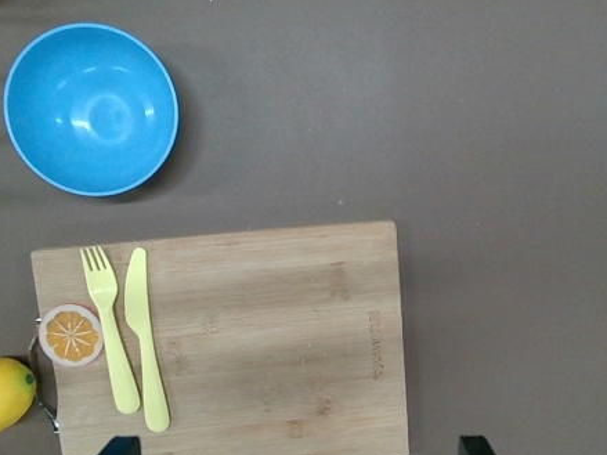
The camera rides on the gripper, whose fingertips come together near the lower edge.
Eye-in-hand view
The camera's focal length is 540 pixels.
To be level with the orange at column 71, row 335, the gripper must still advance 31.2 cm.
Right now, the cutting board at column 277, row 322 is 33.8 cm from the gripper tips.
The sideways correction needed to align the end effector with the orange at column 71, row 335 is 22.8 cm left.
